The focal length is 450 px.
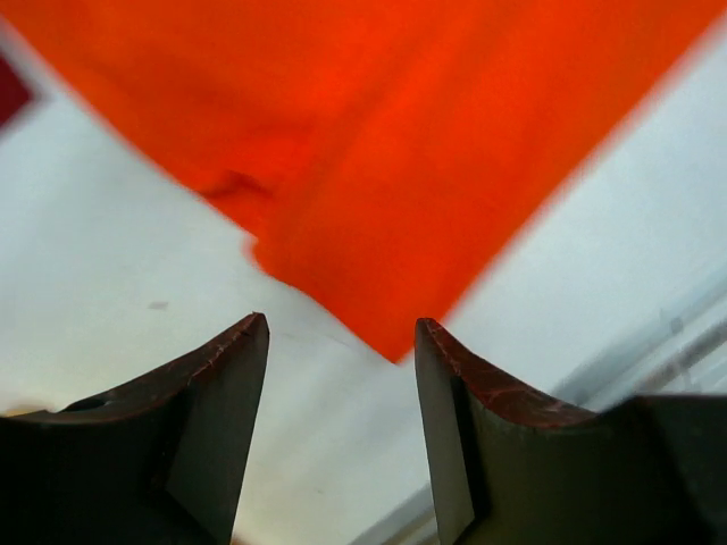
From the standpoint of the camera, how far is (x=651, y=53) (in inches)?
7.70

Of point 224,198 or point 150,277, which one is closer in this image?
point 224,198

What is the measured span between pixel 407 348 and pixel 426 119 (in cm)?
12.2

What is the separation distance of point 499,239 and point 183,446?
0.190m

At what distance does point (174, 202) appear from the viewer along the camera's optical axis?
23.8 cm

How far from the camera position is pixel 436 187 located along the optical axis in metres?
0.219

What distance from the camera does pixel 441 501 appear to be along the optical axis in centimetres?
9.8

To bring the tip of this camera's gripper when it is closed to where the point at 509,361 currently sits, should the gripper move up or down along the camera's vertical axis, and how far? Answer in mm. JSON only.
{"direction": "down", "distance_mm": 32}

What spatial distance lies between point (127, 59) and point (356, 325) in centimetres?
17.5

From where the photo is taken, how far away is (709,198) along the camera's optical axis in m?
0.216

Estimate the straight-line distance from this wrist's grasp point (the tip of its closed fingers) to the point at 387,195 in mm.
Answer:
95

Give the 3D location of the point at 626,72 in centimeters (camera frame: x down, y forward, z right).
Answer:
(-9.2, 19.8, 12.2)

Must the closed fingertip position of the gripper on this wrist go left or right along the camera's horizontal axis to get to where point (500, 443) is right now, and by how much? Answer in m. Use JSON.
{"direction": "right", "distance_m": 0.024}

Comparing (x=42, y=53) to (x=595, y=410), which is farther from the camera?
(x=595, y=410)

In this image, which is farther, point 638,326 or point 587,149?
point 638,326

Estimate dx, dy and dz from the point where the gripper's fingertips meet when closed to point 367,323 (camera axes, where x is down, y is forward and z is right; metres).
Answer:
(0.009, 0.099, 0.012)

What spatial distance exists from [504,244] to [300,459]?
0.188 metres

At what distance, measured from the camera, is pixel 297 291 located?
0.250 meters

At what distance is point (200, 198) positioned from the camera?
236mm

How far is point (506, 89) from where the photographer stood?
0.652 feet

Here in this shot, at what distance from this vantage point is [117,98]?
21.7 cm

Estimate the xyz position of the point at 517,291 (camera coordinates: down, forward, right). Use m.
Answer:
(0.008, 0.241, 0.088)

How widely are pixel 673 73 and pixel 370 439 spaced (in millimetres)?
251

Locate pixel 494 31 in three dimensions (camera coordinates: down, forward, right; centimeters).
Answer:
(-10.8, 19.4, 6.1)

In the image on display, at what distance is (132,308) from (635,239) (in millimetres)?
280
